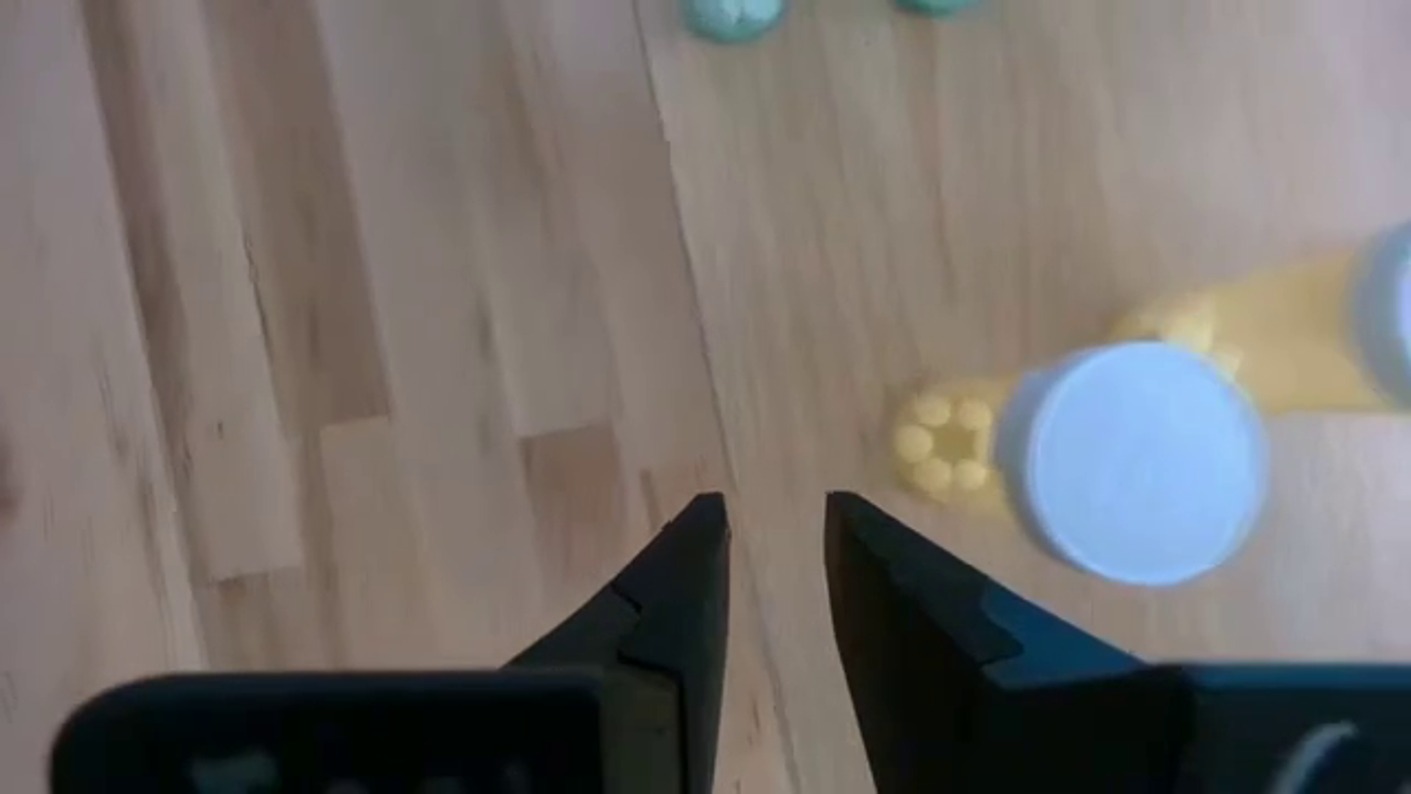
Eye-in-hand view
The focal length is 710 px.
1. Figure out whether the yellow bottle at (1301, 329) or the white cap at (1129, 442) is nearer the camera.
It's the white cap.
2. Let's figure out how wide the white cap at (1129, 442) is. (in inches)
Roughly 1.1in.
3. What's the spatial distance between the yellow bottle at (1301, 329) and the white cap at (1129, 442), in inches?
Somewhere around 1.8in.
